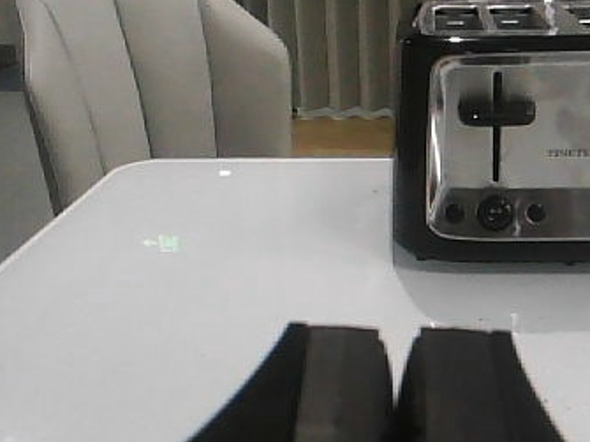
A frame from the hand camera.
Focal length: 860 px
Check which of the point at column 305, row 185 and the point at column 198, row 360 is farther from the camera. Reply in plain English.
The point at column 305, row 185, it's more distant.
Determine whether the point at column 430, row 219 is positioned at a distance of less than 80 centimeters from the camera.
Yep.
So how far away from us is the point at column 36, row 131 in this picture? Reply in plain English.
Estimated at 146.3 centimeters.
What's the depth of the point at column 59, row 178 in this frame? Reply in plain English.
About 147.7 centimeters from the camera.
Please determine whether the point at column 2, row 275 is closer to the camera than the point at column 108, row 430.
Nope.
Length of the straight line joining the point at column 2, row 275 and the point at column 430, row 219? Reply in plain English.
It comes to 32.5 centimeters.
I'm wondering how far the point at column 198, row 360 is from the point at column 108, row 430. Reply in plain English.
Around 7.9 centimeters, point to point.
